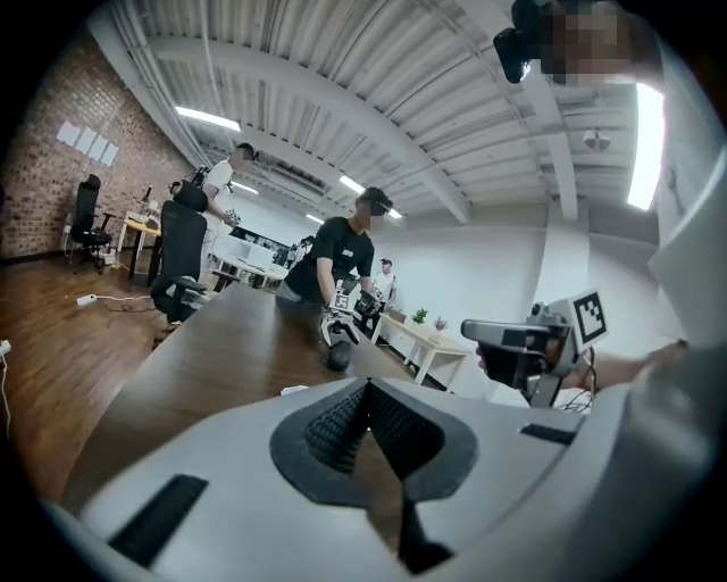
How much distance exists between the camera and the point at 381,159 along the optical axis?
2285 millimetres

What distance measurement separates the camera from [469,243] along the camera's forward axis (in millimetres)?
2420

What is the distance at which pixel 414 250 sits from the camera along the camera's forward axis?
11.238ft

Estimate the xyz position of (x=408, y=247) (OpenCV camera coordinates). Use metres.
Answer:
(0.932, -0.964, 3.599)

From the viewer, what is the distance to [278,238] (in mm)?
5181

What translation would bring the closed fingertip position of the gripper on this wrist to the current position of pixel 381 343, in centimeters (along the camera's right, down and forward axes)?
(30.1, 99.4, 320.2)

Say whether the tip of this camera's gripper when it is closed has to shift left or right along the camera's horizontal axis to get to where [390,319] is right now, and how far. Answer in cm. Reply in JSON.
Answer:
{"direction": "right", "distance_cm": 30.8}

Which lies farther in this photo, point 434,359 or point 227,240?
point 434,359

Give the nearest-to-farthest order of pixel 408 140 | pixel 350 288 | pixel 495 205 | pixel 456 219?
pixel 408 140 → pixel 495 205 → pixel 456 219 → pixel 350 288

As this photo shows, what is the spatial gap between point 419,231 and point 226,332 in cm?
364.4

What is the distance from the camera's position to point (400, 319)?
2.19 m

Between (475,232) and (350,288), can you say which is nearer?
(475,232)

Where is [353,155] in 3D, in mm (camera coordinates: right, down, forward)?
(-193, -2239, 2367)

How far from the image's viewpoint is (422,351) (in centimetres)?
278.1

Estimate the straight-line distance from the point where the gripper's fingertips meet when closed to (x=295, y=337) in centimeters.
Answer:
61.0

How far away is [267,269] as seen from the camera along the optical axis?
2.02 metres

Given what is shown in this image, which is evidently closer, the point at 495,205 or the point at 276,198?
the point at 495,205

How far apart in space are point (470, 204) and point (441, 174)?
82.6 centimetres

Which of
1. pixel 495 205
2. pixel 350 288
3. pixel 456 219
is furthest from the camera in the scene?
pixel 350 288

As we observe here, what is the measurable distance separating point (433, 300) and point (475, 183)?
192.4 cm

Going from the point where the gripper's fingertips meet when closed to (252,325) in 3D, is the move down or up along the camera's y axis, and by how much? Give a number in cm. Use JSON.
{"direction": "down", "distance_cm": 7.2}

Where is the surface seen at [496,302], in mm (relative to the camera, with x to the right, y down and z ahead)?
(1717, 151, 1914)

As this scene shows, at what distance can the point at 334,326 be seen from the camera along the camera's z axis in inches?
24.65

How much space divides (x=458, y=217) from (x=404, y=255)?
4.550 ft

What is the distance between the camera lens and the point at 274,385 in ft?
1.11

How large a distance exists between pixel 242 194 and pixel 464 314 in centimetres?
671.6

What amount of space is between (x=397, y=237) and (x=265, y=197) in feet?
14.37
